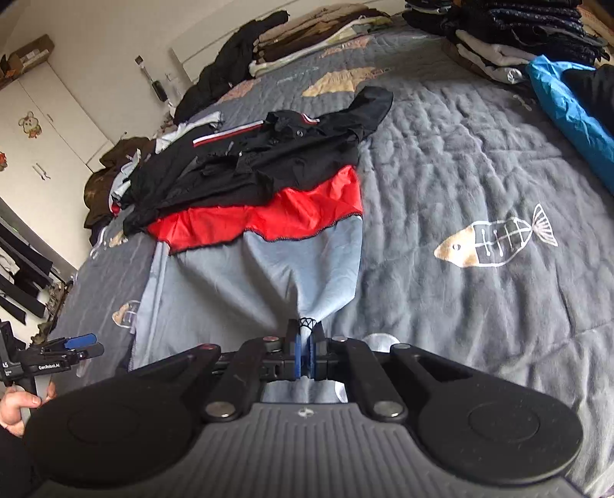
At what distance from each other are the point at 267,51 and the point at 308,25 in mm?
238

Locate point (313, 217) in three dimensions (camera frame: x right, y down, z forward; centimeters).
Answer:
(1.3, -5.4, 36.8)

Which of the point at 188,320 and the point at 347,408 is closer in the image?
the point at 347,408

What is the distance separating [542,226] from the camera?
8.30 inches

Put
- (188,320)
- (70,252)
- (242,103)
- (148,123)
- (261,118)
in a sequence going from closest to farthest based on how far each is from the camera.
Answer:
1. (188,320)
2. (261,118)
3. (242,103)
4. (70,252)
5. (148,123)

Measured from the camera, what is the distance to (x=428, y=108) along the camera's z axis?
0.411 meters

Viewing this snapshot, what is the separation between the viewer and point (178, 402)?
0.057 metres

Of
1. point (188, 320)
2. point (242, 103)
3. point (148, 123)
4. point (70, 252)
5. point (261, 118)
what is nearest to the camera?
point (188, 320)

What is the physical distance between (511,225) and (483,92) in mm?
321

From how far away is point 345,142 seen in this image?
1.386ft

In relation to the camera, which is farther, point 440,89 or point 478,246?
point 440,89

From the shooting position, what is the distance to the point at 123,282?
20.68 inches

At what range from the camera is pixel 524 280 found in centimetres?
19.7

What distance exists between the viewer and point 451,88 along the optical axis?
42.3 cm

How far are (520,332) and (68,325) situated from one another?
0.913 meters

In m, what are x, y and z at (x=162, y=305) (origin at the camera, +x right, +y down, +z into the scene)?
(-0.217, 0.072, 0.398)

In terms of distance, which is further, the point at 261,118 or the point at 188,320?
the point at 261,118

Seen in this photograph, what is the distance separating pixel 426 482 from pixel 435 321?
21.0 cm

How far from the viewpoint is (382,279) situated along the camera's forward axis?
273mm

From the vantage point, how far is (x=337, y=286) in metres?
0.275

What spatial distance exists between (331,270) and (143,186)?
717mm

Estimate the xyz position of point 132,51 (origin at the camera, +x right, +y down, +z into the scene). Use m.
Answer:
(-1.272, -1.551, 1.413)

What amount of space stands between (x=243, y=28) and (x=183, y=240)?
1.348 m
